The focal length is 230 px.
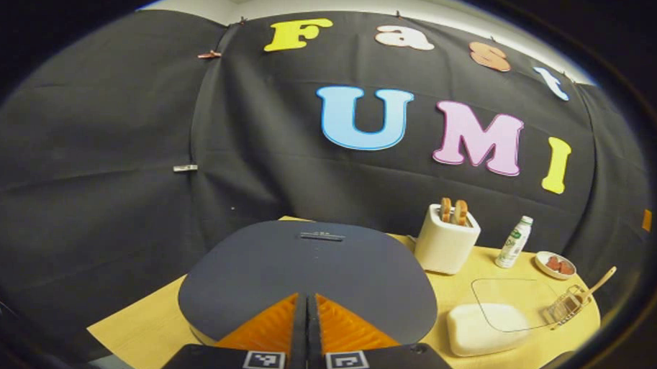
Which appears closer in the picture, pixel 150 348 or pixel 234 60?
pixel 150 348

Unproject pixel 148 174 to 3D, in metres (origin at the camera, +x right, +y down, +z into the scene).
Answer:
(-0.701, -0.074, 0.703)

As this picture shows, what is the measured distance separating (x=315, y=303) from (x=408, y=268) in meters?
0.119

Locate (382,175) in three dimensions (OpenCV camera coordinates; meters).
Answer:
(0.197, -0.042, 0.822)

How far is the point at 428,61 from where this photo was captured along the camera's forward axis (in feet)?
2.227

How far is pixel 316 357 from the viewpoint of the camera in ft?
0.205

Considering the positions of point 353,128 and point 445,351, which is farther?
point 353,128

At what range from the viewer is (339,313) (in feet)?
0.351

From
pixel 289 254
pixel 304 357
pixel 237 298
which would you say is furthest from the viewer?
pixel 289 254

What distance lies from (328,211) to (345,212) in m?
0.066

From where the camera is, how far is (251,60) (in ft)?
2.591

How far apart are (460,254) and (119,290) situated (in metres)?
1.220

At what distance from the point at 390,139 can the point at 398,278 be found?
2.233 feet

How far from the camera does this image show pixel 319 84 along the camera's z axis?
0.781m

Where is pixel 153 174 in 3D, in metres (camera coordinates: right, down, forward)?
(-0.692, -0.073, 0.727)

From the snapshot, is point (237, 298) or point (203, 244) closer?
point (237, 298)

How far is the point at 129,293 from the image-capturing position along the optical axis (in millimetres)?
580

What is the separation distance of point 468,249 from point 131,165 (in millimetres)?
1129

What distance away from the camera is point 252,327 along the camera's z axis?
0.085 metres

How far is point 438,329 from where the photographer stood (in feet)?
1.054

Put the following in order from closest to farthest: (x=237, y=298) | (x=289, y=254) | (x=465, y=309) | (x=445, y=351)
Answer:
(x=237, y=298), (x=289, y=254), (x=445, y=351), (x=465, y=309)

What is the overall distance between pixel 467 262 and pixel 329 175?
1.970ft

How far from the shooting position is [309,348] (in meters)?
0.070
